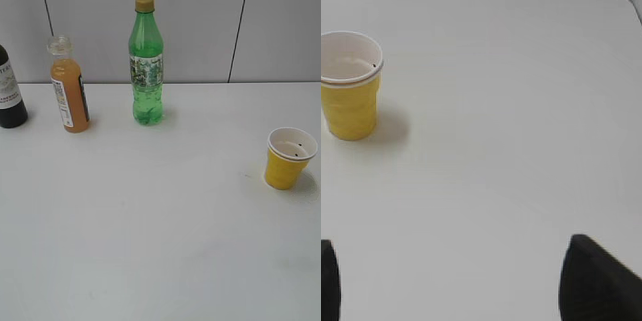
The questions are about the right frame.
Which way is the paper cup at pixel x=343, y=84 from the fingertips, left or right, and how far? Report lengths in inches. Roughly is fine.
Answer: Approximately 3 in to the left.
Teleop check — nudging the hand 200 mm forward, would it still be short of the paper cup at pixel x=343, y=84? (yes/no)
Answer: Yes
